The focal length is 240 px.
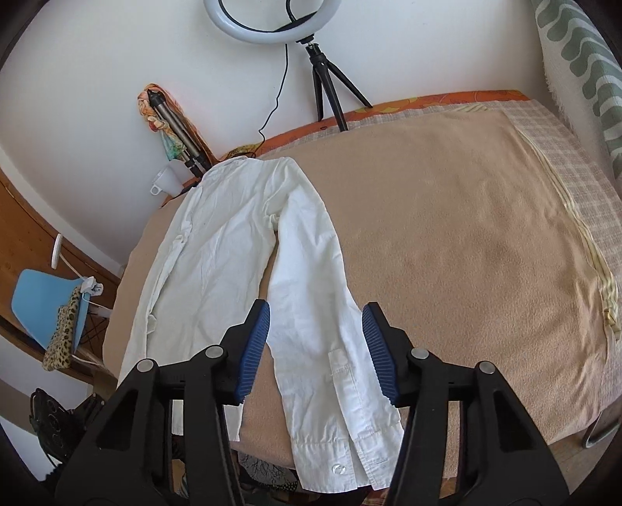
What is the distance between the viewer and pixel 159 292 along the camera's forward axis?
0.37m

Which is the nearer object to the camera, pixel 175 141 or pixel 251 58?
pixel 251 58

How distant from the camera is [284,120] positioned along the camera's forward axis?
53.3cm

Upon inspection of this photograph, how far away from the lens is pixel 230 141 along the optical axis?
588mm

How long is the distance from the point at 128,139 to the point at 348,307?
2.716ft

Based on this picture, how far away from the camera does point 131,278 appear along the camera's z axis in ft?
1.74

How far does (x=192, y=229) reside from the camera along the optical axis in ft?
1.51

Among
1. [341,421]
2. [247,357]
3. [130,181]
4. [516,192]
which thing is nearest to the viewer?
[247,357]

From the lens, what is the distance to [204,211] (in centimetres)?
47.6

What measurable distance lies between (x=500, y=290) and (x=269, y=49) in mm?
567

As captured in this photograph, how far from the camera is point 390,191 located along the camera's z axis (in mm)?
298

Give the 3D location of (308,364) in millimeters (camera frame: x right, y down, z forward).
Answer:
(-4, 118, 220)

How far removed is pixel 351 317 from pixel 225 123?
0.57m

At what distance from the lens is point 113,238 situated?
3.648 feet

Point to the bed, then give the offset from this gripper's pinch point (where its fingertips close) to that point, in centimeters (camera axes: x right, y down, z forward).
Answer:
(446,241), offset (14.1, -4.1, 9.7)

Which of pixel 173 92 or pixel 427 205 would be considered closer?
pixel 427 205

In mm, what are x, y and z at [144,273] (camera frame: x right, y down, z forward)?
(-428, 69, 500)

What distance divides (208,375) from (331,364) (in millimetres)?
172
